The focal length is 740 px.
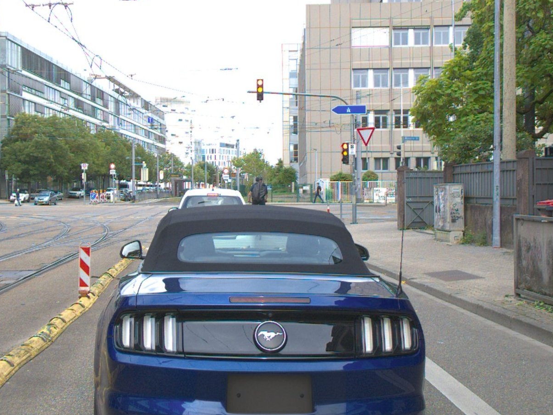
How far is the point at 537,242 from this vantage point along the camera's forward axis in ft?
30.7

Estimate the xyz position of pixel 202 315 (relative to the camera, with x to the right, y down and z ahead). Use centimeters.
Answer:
(-36, 51, 363)

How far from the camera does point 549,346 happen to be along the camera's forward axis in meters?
7.62

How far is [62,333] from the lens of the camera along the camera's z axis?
25.2ft

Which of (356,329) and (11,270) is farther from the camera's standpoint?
(11,270)

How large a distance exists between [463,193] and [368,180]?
171ft

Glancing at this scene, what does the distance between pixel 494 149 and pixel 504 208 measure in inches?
116

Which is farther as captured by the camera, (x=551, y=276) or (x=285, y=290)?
(x=551, y=276)

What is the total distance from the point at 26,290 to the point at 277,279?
26.1 feet

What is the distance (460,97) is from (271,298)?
2574 cm

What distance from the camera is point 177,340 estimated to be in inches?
141

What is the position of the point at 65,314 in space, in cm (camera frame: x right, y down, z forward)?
(-244, 118, 846)

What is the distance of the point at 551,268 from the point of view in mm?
8984

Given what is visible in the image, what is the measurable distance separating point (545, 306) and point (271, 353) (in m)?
6.50

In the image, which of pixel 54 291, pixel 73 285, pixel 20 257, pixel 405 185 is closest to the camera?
pixel 54 291

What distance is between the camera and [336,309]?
11.8 feet

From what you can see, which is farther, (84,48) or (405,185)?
(405,185)

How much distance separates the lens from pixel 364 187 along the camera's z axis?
69575mm

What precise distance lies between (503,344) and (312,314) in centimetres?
472

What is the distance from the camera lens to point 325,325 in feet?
11.7

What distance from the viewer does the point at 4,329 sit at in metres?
7.99

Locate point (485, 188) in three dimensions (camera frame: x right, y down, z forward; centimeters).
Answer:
(486, -43, 1749)

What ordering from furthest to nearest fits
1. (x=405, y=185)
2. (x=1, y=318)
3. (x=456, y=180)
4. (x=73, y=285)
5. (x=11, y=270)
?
(x=405, y=185) > (x=456, y=180) > (x=11, y=270) > (x=73, y=285) > (x=1, y=318)
